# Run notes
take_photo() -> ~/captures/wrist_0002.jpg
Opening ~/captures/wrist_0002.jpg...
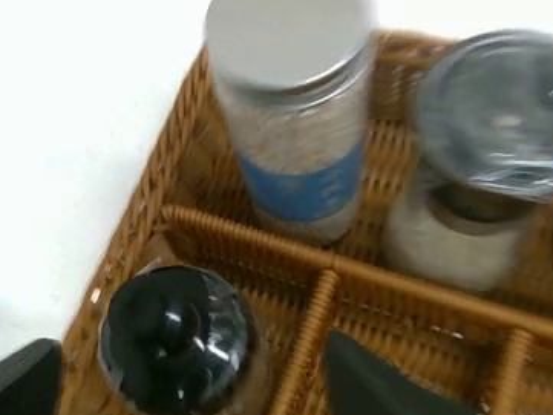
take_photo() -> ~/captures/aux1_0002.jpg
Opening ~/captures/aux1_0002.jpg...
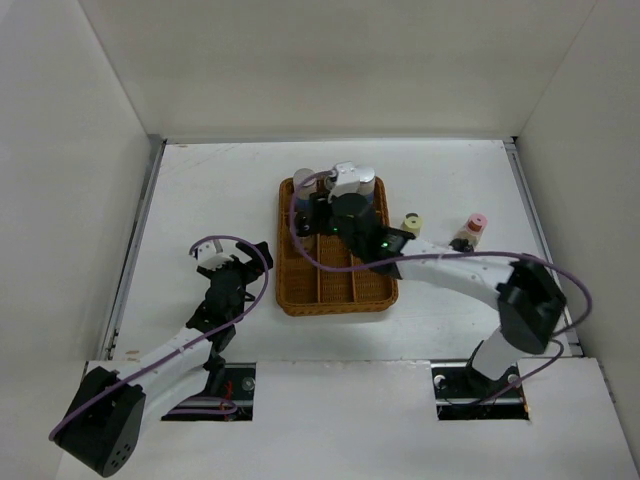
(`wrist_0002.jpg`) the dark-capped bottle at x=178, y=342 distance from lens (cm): 20
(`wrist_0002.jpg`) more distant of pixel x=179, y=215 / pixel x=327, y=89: pixel x=179, y=215
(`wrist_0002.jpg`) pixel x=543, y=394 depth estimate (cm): 29
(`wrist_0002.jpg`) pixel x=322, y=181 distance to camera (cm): 26
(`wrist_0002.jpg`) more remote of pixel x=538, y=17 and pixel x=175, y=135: pixel x=538, y=17
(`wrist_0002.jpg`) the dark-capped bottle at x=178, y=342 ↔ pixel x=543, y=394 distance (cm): 19
